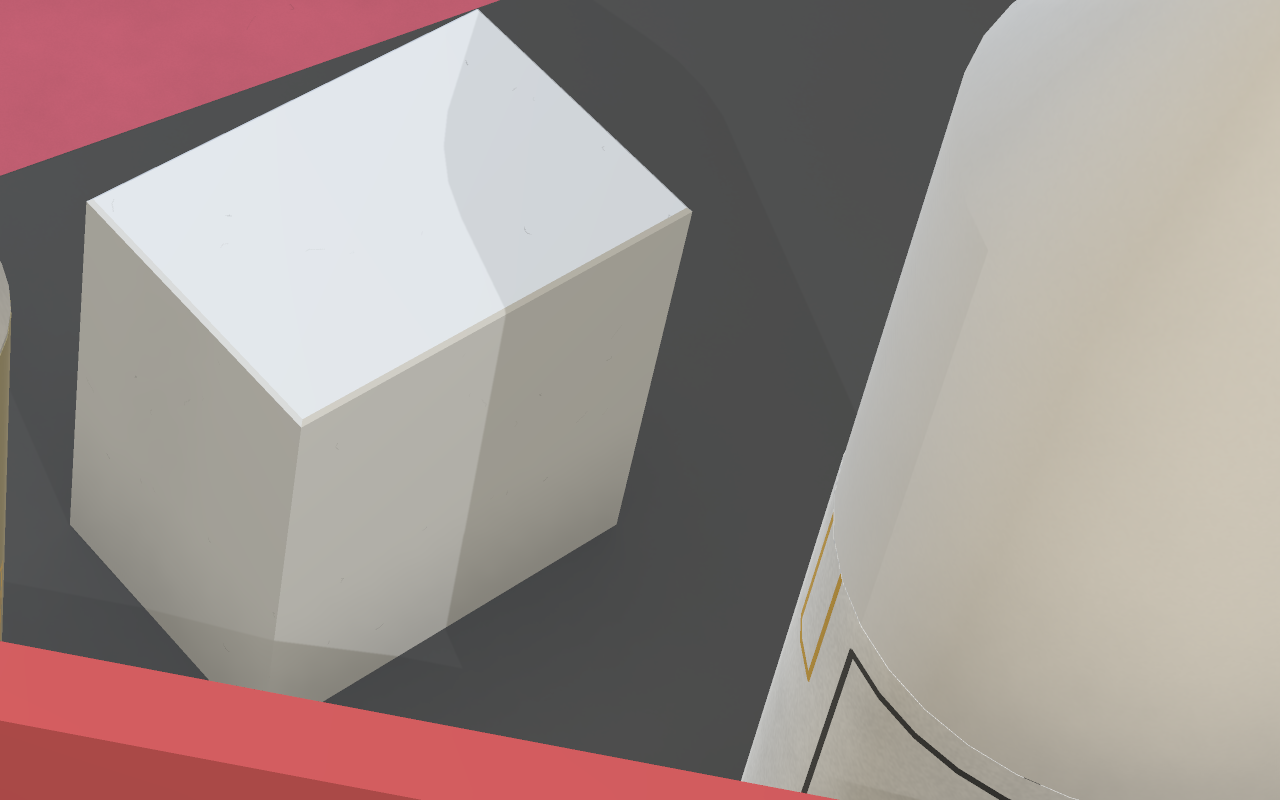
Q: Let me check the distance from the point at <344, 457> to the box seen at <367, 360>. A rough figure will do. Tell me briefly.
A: approx 2 centimetres
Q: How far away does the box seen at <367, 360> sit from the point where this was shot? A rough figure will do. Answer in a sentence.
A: That's 59 centimetres.
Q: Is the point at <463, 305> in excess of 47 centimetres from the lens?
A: yes
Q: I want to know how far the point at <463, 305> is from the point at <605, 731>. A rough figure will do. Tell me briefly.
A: Straight line: 10 centimetres.
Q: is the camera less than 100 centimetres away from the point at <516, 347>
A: yes
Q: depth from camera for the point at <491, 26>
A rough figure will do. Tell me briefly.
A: 64 centimetres.
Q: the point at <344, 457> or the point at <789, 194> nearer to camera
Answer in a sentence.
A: The point at <344, 457> is closer to the camera.
